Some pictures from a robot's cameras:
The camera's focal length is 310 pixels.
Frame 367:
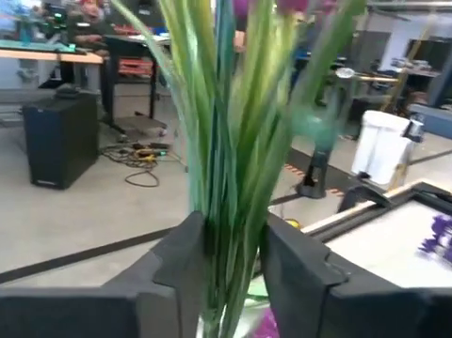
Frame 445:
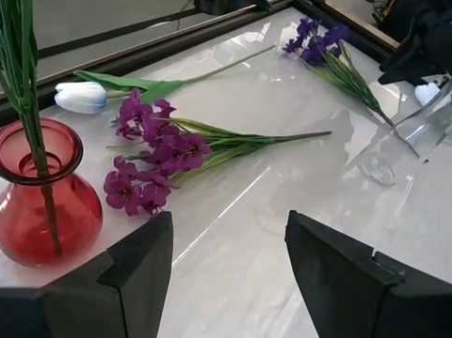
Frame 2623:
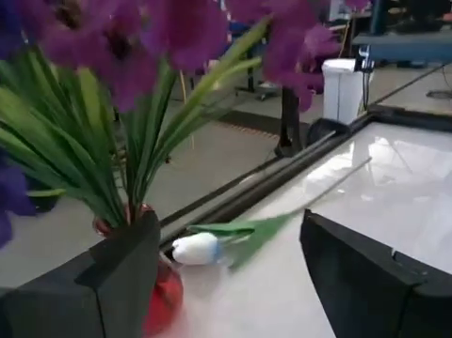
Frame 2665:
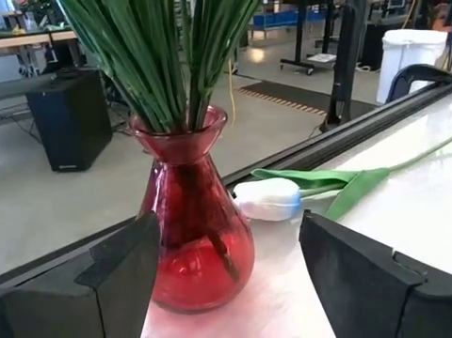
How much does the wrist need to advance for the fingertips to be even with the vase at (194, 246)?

0.026 meters.

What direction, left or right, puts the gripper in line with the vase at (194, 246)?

Left.

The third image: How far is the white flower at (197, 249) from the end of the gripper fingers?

0.199 meters.

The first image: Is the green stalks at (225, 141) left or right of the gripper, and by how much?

0.004 meters left.

